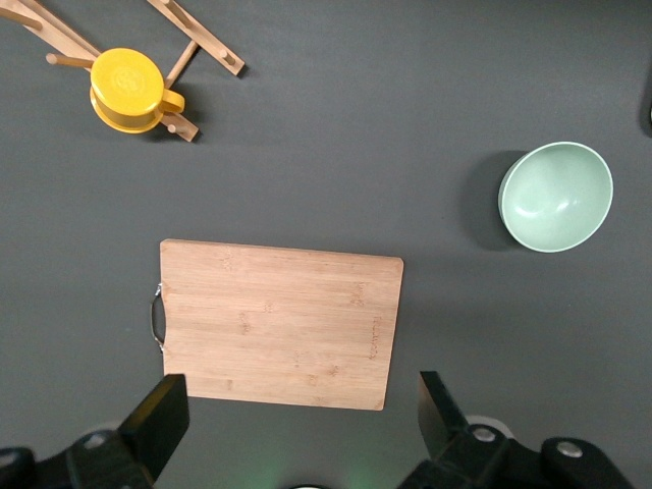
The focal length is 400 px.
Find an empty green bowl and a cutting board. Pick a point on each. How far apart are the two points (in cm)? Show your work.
Empty green bowl: pixel (554, 195), depth ≈ 51.6 cm
Cutting board: pixel (274, 323), depth ≈ 55.8 cm
Offset across the image ≈ 41.3 cm
Depth offset = 55.8 - 51.6 = 4.2 cm
Total distance = √(offset across the image² + depth offset²) = √(41.3² + 4.2²) = 41.5 cm
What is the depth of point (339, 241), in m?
0.541
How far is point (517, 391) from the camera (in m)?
0.600
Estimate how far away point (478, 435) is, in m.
0.105
